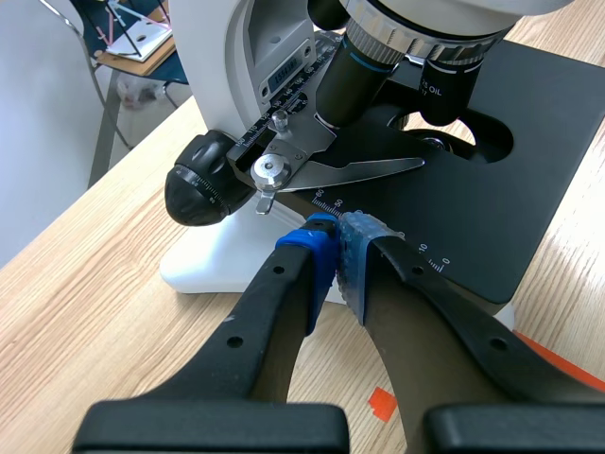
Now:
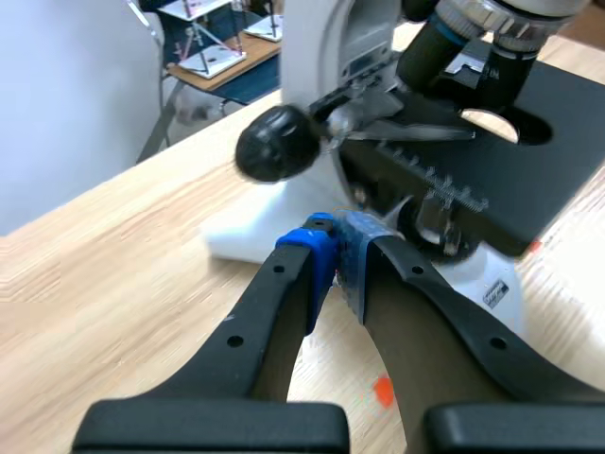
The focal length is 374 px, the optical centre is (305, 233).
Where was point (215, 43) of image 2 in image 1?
[139, 18]
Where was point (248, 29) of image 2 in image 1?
out of view
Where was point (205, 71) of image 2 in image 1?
[137, 53]
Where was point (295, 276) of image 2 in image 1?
on the gripper
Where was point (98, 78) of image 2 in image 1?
[23, 84]
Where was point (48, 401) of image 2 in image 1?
out of view
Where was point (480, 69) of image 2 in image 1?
[417, 62]
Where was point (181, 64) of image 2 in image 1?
[109, 50]
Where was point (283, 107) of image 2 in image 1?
[207, 136]
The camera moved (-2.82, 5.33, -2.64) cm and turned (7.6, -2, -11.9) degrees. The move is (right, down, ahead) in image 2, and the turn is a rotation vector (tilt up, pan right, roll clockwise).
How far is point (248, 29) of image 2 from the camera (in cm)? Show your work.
In image 1: out of view, so can't triangulate
Depth by eye ≈ 128.3 cm
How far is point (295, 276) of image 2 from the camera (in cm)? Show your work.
In image 1: it moves with the camera, so can't triangulate
Depth by eye ≈ 9.2 cm
